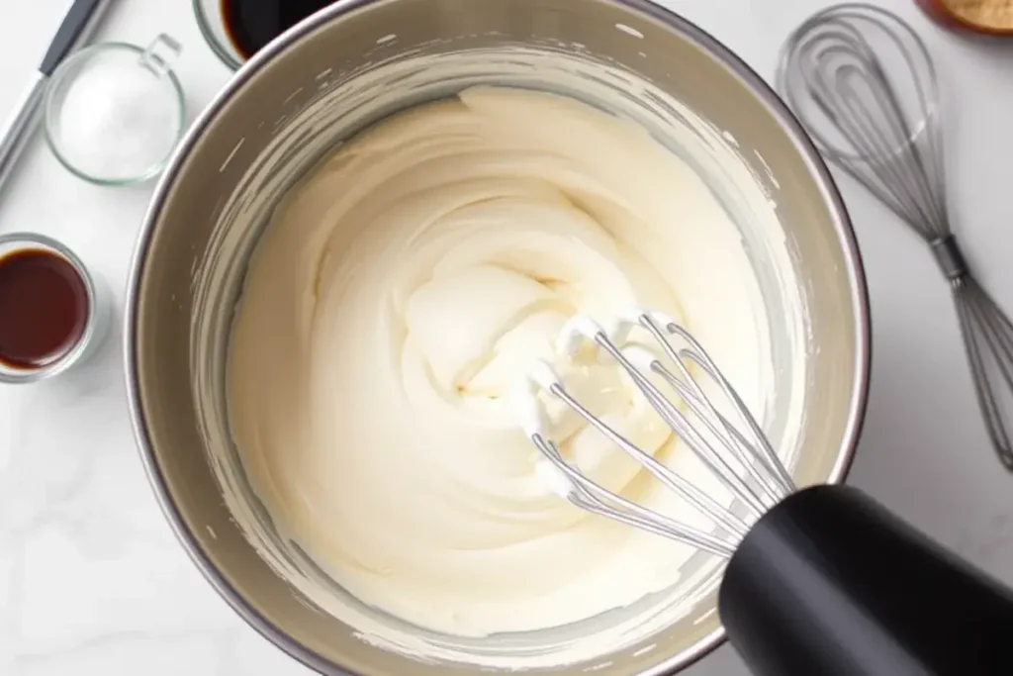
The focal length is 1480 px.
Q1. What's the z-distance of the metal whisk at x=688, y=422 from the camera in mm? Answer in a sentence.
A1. The photo places the metal whisk at x=688, y=422 at a depth of 424 mm.

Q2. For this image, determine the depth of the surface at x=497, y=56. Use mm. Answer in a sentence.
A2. In this image, the depth of the surface at x=497, y=56 is roughly 463 mm.

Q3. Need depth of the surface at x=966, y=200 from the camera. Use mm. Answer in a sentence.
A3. Along the camera's viewing axis, the surface at x=966, y=200 is 513 mm out.

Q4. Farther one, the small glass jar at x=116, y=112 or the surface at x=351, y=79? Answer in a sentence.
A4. Comparing how far the small glass jar at x=116, y=112 and the surface at x=351, y=79 are from the camera, the farther is the small glass jar at x=116, y=112.

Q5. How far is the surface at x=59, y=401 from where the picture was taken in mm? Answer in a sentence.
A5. Relative to the camera, the surface at x=59, y=401 sits at a depth of 511 mm.

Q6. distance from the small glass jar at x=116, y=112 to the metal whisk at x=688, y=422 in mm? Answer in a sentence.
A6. The segment joining the small glass jar at x=116, y=112 and the metal whisk at x=688, y=422 has a length of 244 mm.

